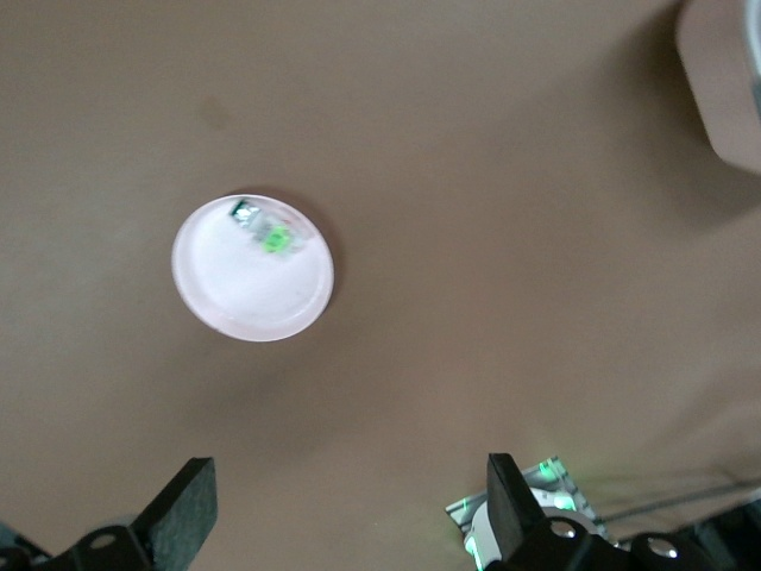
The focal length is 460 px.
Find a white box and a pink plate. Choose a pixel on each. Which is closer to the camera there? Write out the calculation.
White box: pixel (725, 85), depth ≈ 41.6 cm
Pink plate: pixel (232, 303), depth ≈ 57.3 cm
Depths: 41.6 < 57.3
Answer: white box
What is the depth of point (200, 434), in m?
0.656
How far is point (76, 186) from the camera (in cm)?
51.5
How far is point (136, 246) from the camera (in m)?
0.544
